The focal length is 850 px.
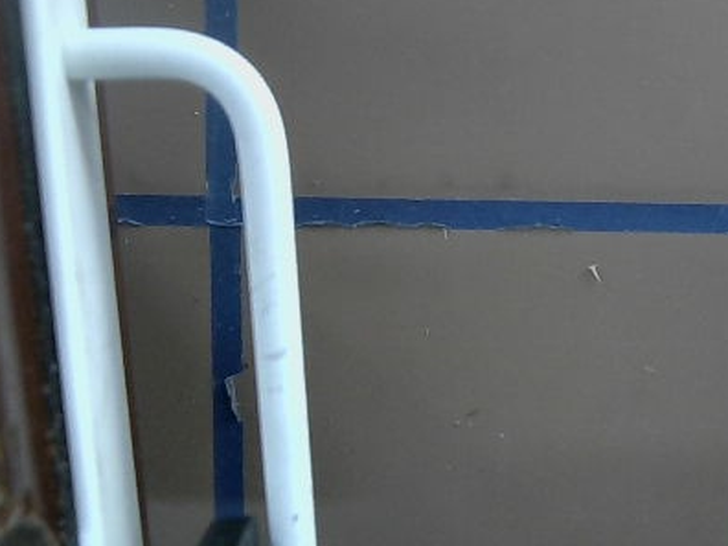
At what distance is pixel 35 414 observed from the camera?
0.373ft

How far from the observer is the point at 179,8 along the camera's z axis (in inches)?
10.46

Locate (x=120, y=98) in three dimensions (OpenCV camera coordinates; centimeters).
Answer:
(-7.6, -5.5, 27.1)

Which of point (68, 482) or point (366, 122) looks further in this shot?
point (366, 122)

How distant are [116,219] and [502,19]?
0.448 ft

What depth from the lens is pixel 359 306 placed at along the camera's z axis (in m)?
0.28

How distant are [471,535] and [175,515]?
10.0 centimetres

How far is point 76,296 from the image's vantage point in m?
0.12

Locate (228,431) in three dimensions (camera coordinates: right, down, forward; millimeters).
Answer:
(-44, 52, 290)

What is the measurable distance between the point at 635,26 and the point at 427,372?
0.13 meters

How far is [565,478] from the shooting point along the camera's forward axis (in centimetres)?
29.1

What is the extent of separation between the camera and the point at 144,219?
0.28 metres

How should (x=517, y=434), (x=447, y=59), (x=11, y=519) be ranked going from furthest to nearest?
(x=517, y=434)
(x=447, y=59)
(x=11, y=519)

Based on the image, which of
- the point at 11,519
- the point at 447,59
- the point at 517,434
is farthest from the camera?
the point at 517,434

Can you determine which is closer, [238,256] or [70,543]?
[70,543]

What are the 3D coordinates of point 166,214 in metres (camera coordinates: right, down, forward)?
(-0.063, -0.019, 0.277)

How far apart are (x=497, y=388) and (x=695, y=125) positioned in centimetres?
10.8

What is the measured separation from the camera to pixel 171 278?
0.922 feet

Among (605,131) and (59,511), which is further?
(605,131)

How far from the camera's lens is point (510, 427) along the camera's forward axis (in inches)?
11.33

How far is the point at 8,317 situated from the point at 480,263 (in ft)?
0.62

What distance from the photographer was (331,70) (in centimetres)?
26.8
